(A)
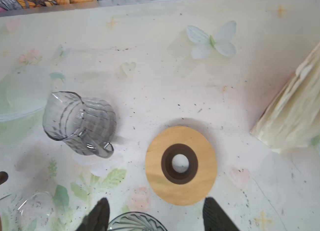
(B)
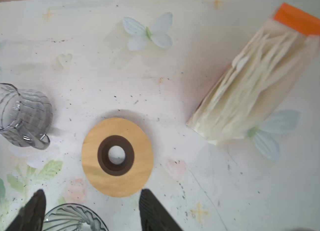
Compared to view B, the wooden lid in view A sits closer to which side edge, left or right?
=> Right.
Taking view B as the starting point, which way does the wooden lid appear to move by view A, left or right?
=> Right.
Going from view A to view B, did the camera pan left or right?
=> Right.
